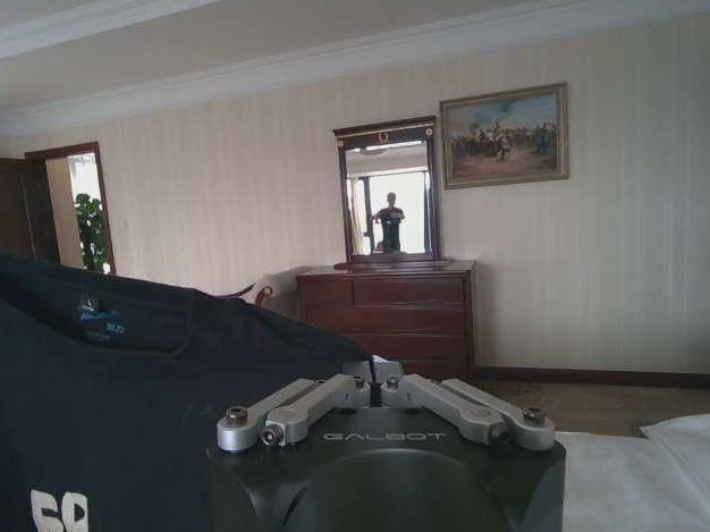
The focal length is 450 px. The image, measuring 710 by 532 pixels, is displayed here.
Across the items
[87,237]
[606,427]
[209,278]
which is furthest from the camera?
[87,237]

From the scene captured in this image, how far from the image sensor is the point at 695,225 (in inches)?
108.33

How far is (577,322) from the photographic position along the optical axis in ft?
9.962

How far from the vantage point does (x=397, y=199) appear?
324.7cm

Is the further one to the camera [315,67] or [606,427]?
[315,67]

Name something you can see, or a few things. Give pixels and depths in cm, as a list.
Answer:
- dark dresser [387, 319]: 292.2 cm

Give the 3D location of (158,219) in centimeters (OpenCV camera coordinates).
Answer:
(-177.6, -42.0, 396.2)

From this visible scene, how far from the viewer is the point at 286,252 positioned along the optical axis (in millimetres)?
3621

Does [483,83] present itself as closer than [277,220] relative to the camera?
Yes

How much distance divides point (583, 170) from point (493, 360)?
4.703 feet

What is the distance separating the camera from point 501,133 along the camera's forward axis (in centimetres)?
300.4

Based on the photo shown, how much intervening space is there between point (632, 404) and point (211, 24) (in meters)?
3.479

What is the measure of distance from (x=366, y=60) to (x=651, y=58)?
1.802m

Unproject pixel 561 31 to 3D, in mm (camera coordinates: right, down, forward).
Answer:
(1313, -1492, 2819)

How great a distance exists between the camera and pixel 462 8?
281.2 centimetres

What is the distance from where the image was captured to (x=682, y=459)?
1106 mm

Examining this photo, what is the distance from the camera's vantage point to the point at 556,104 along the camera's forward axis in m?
2.884

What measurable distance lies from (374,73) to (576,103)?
137.5 cm
